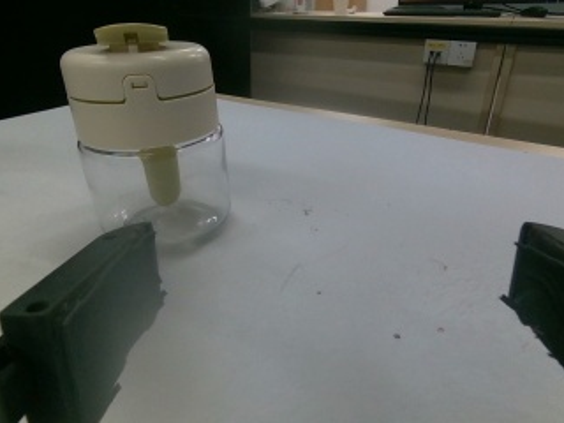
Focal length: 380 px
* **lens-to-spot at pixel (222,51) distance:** 133.7 cm.
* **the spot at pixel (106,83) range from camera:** 19.0 cm.
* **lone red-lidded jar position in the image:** Can't see any lone red-lidded jar.
